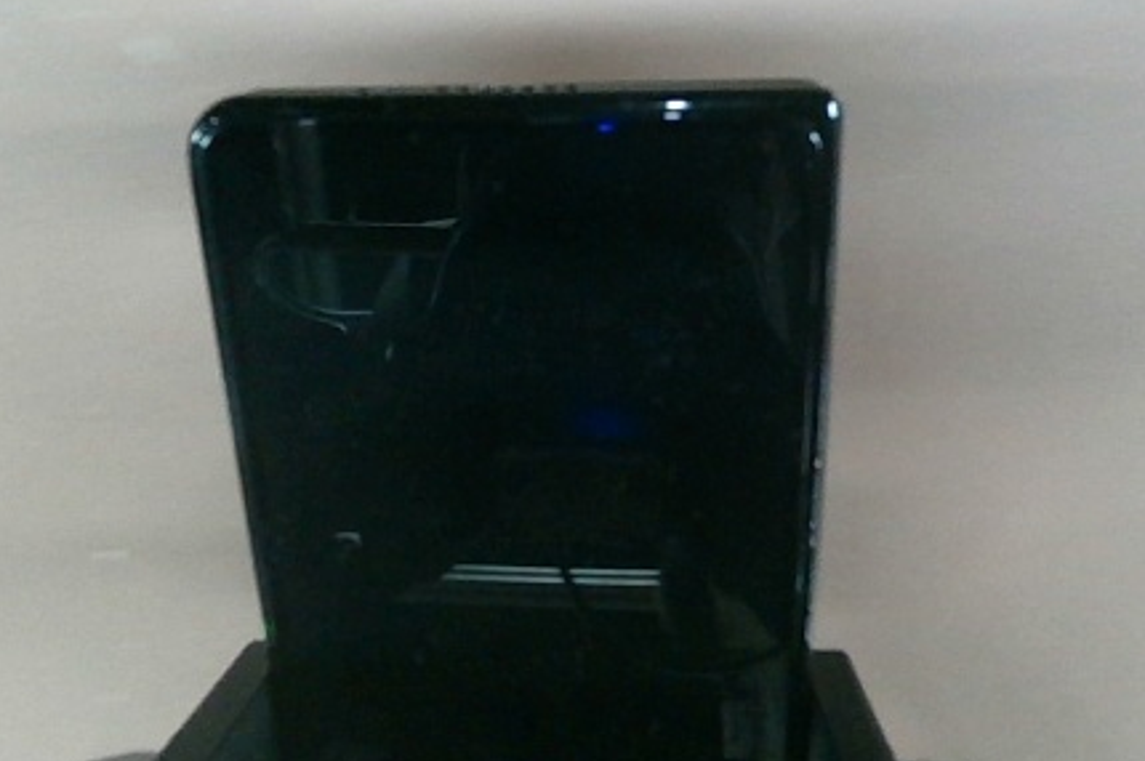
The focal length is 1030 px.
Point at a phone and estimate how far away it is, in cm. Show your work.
Position in the image: (520, 320)
Edge pixels: (248, 513), (816, 513)
Size in pixels = 816 - 248 = 568 px
True size ≈ 6.8 cm
Depth = focal length · true size / size in pixels = 1030 · 6.8 / 568 = 12.3 cm
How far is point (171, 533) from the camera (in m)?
0.213
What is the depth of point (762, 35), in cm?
17.9
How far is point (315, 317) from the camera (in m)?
0.115
